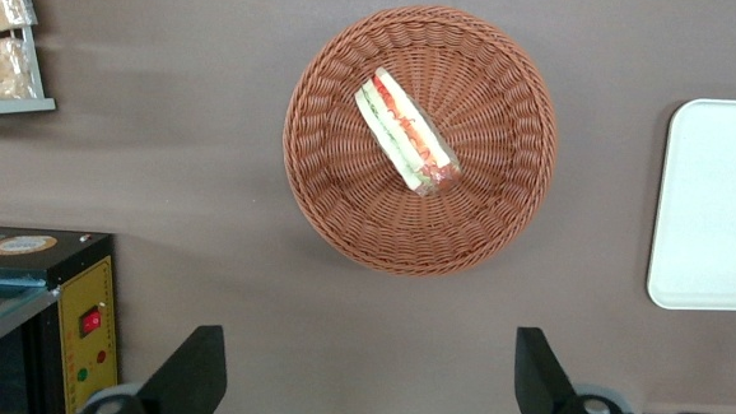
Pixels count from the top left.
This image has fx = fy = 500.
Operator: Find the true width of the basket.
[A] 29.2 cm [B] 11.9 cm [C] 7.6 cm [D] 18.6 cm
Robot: [A] 29.2 cm
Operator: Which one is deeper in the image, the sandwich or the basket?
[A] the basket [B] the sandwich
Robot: [A] the basket
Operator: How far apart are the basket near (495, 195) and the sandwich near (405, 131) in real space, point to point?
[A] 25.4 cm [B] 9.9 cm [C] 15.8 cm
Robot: [C] 15.8 cm
